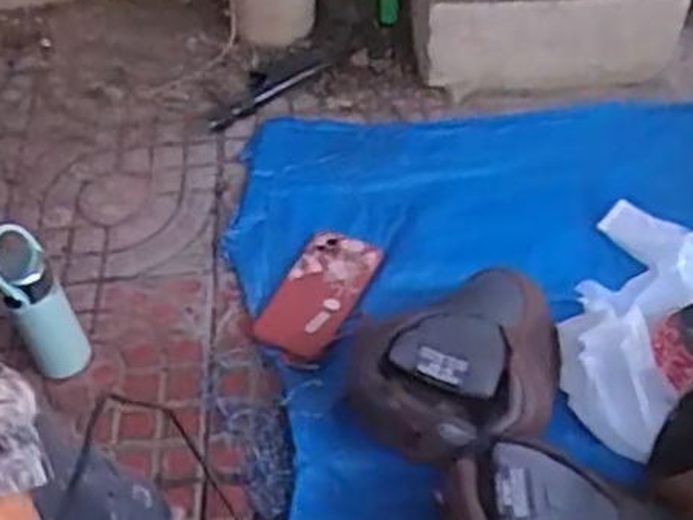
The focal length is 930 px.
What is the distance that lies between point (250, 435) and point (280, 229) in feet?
0.969

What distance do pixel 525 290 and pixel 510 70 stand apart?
0.421m

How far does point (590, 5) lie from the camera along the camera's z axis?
44.64 inches

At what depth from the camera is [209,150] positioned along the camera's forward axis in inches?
46.79

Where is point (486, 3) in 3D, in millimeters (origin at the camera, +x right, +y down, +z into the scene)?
(168, -310, 1129)

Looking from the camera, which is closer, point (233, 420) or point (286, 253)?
point (233, 420)

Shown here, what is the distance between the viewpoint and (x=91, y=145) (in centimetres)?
123.3

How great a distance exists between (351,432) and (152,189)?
46.8 cm

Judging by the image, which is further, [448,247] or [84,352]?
[448,247]

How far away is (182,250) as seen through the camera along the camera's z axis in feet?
3.504

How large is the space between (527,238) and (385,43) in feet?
1.388

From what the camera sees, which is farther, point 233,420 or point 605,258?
point 605,258

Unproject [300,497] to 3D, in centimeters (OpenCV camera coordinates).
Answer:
(-4.1, 20.5, 80.5)

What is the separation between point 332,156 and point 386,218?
0.404 feet

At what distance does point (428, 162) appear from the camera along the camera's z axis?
1.131 m

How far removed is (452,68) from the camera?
3.941 feet

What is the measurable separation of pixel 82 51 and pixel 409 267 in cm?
69.6

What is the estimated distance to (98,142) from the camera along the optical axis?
4.065 feet

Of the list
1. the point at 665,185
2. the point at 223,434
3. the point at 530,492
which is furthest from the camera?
the point at 665,185

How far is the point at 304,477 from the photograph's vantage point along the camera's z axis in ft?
2.685

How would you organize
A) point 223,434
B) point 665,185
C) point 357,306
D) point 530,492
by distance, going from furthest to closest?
point 665,185
point 357,306
point 223,434
point 530,492

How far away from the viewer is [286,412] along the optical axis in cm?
85.6

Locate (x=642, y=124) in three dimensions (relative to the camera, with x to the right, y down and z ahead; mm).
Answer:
(359, -166, 1161)
